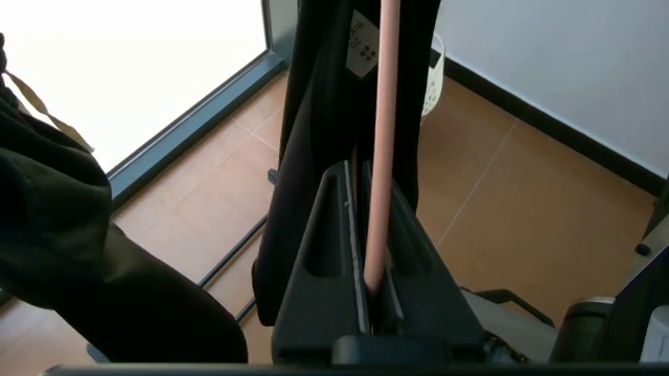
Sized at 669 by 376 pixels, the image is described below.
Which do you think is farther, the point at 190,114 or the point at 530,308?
the point at 190,114

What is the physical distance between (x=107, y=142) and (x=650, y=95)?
6.178 ft

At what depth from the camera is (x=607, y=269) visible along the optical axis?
118.9 centimetres

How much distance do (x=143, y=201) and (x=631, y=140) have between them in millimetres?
1790

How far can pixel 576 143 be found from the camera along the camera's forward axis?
137.7cm

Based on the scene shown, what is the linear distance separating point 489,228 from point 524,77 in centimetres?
62.2

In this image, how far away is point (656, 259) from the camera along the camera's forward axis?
1.012ft

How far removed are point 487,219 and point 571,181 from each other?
425mm

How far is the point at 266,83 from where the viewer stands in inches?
57.25

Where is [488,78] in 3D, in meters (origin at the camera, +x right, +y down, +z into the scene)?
(0.666, -0.467, 1.434)

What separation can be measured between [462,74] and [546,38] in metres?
0.358

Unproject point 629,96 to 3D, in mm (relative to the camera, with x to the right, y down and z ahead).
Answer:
(1018, -316, 1150)

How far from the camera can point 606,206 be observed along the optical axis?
130.7 cm

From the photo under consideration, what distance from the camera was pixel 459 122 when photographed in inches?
56.77

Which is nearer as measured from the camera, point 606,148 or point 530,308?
point 530,308

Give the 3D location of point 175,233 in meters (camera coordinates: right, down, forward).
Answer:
(-0.530, 0.151, 1.148)

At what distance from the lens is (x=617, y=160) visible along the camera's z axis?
4.340 ft

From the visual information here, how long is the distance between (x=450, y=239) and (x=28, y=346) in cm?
136.0

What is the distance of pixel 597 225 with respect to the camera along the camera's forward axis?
1.267 meters

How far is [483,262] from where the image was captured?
116.8cm
